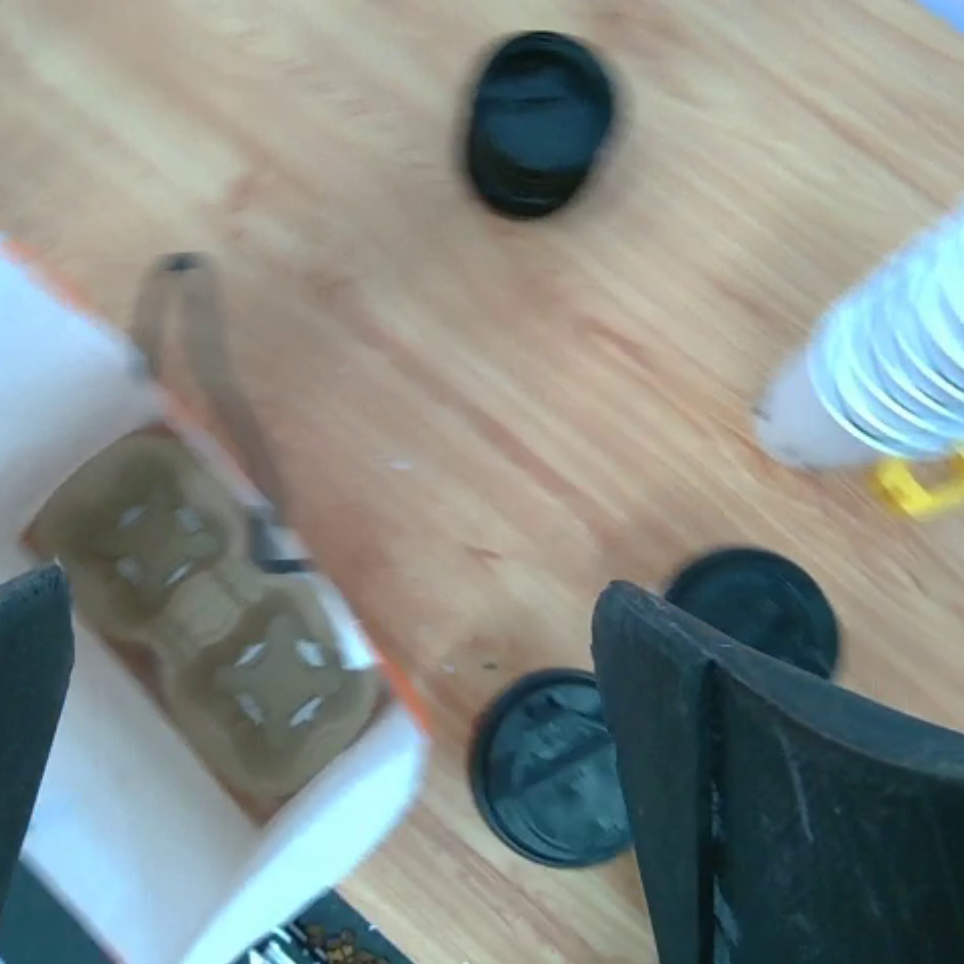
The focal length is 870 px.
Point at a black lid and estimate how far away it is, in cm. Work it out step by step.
Location: (542, 89)
Opposite edges: (474, 96), (596, 154)
Size in pixels = √((596 − 474)² + (154 − 96)²) = 135 px
Actual size ≈ 8.0 cm
Depth = focal length × actual size ÷ size in pixels = 870 × 8.0 ÷ 135 = 51.6 cm
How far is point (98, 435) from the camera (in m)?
0.466
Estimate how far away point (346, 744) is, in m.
0.457
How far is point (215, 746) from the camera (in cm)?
46.6
